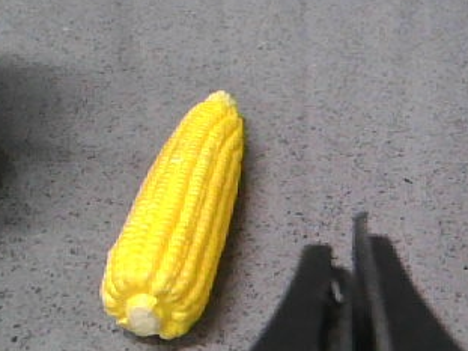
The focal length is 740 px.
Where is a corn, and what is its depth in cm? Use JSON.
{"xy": [164, 256], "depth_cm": 33.5}
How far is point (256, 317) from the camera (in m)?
0.366
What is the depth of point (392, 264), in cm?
10.4
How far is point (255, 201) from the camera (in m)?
0.436
